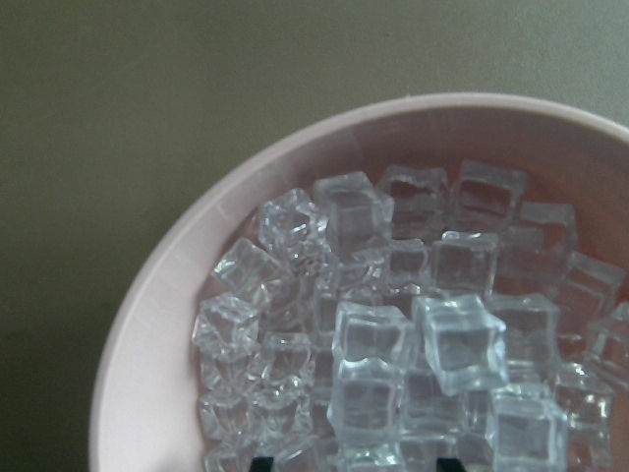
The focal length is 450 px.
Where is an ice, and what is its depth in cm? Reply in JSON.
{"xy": [418, 191], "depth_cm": 16.7}
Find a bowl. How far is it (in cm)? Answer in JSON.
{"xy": [144, 430], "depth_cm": 14.8}
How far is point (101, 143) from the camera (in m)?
0.213
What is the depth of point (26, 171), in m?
0.214
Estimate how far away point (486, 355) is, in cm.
15.1
